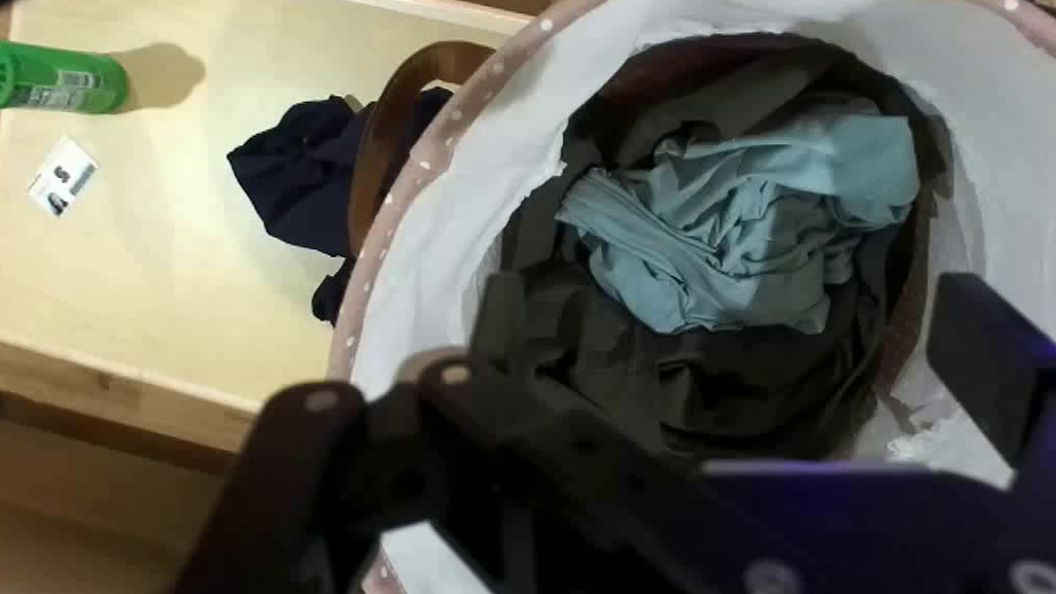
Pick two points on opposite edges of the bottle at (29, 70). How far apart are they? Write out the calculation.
Physical size ≈ 6.0 cm
Opposite edges: (28, 108), (30, 45)
Size in pixels = √((30 - 28)² + (108 - 45)²) = 63 px
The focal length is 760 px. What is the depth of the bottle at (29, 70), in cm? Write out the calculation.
Distance from the camera = focal length · physical size / size in pixels = 760 · 6.0 / 63 = 72.4 cm
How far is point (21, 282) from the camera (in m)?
0.884
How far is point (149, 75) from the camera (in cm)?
82.6
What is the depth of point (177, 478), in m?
1.251
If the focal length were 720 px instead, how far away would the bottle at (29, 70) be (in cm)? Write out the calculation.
Distance from the camera = focal length · physical size / size in pixels = 720 · 6.0 / 63 = 68.6 cm
